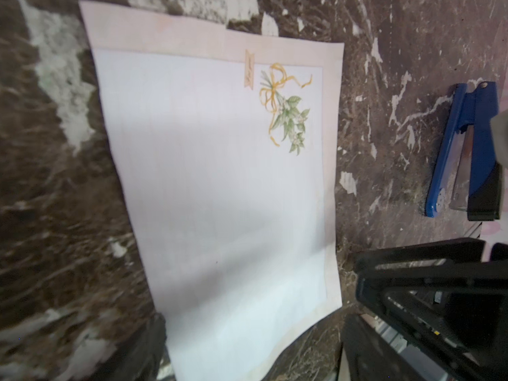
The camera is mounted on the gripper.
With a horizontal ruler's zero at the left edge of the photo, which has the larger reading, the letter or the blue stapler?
The blue stapler
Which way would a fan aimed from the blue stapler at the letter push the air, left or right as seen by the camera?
Left
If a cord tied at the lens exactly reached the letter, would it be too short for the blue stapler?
Yes
